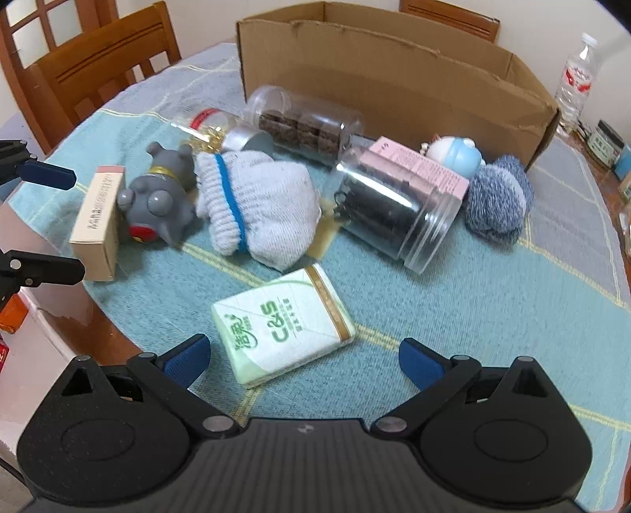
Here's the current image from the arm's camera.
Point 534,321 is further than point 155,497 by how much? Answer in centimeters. about 12.4 centimeters
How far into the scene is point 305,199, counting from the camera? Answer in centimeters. about 16.1 centimeters
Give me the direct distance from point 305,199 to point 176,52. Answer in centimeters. about 74.1 centimeters
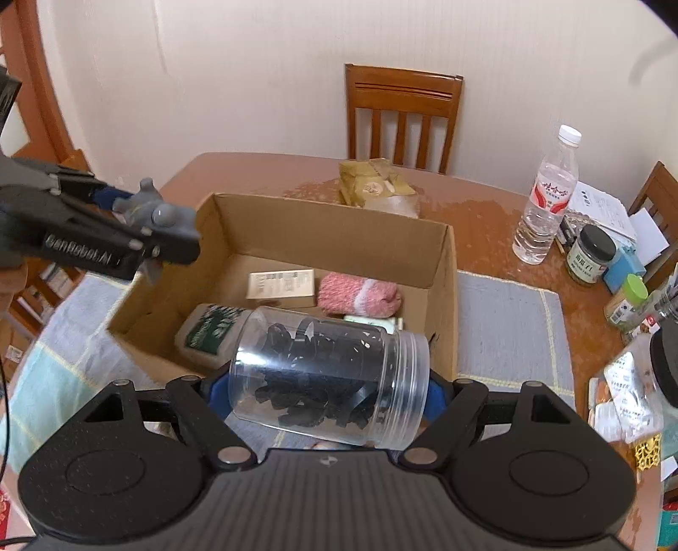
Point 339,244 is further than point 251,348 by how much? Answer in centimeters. about 24.9 centimeters
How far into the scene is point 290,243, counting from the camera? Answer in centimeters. about 37.6 centimeters
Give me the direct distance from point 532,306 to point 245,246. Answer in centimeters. about 39.1 centimeters
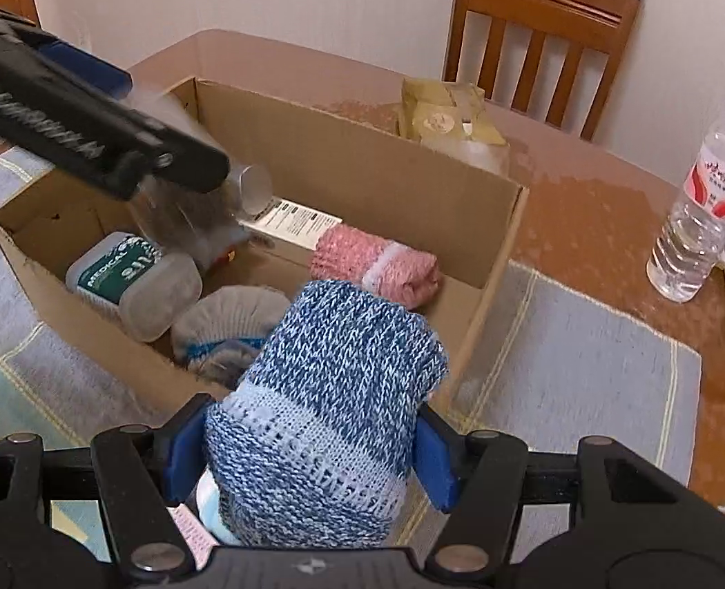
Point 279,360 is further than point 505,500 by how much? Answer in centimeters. about 5.0 centimeters
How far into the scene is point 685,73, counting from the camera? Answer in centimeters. about 83.6 centimeters
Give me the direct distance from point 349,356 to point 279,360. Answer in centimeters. about 1.7 centimeters
